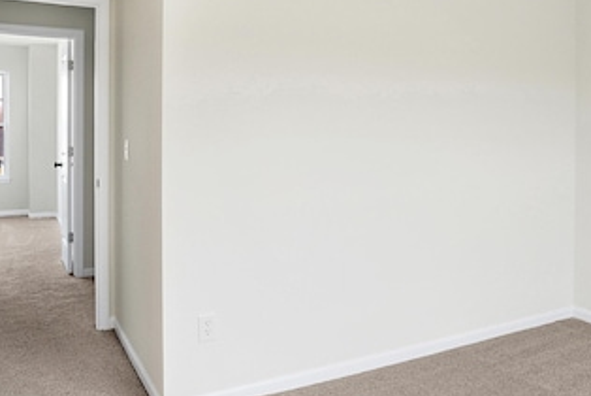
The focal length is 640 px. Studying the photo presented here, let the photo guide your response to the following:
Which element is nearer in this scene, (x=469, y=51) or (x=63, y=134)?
(x=469, y=51)

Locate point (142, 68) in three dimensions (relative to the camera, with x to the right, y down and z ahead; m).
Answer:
(-0.76, -0.67, 3.39)

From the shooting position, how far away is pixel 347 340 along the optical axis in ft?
11.3

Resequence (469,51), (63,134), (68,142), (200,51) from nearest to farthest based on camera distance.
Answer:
1. (200,51)
2. (469,51)
3. (68,142)
4. (63,134)

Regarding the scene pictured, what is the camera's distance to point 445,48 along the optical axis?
355 cm

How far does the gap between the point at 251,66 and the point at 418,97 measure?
995mm

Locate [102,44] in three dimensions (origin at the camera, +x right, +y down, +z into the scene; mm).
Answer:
(-1184, -973, 4199)

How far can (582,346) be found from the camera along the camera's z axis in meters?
3.65

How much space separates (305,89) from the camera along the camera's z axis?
3.20m

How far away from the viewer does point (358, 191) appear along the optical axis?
11.1 feet

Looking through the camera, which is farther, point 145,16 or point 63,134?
point 63,134

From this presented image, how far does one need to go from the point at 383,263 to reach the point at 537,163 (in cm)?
130

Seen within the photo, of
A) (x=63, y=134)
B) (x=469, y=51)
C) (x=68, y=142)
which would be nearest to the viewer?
(x=469, y=51)

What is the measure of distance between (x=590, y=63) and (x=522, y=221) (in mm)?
1148

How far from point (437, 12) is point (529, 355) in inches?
79.4

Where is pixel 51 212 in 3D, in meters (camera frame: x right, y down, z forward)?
(-3.43, 0.16, 10.02)

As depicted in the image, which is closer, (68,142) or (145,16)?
(145,16)

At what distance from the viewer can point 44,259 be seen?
268 inches

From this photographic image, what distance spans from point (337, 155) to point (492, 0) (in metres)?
1.42

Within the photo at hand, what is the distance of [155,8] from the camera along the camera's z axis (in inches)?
120

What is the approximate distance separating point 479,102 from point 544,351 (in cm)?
150

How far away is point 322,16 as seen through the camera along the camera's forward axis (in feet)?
10.5

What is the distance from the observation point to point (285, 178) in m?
3.20
